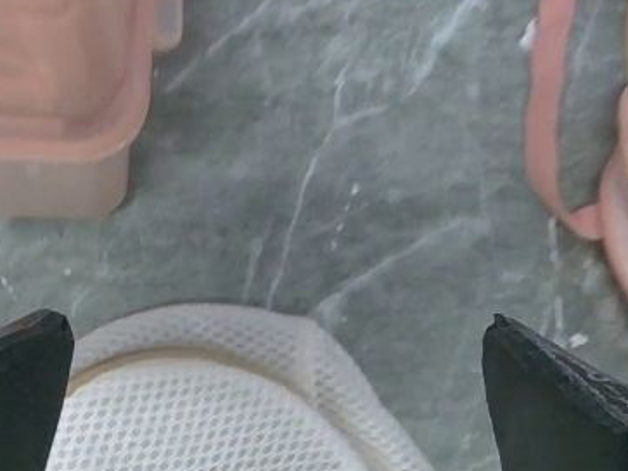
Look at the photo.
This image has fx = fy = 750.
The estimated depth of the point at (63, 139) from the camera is 22.3 centimetres.
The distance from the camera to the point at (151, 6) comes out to 24.0 centimetres.
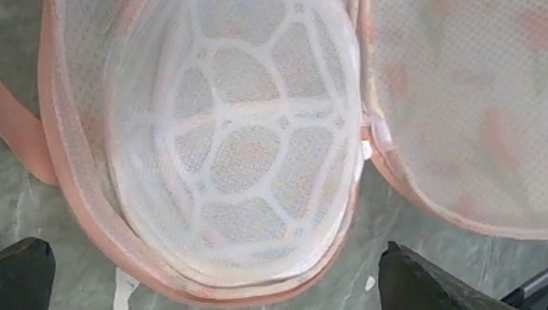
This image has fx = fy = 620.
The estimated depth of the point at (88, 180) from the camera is 20.4 centimetres.
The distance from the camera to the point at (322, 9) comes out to 29.6 centimetres.
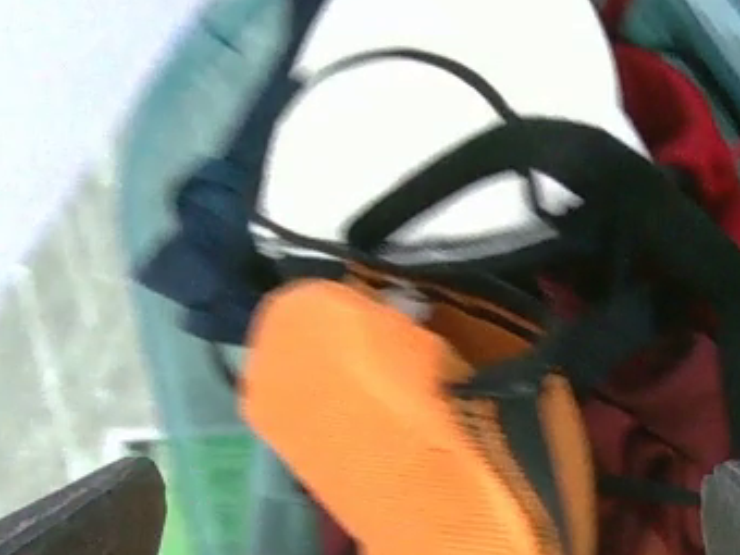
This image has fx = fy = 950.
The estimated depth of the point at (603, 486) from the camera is 24.6 centimetres.
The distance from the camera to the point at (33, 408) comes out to 56.7 centimetres.
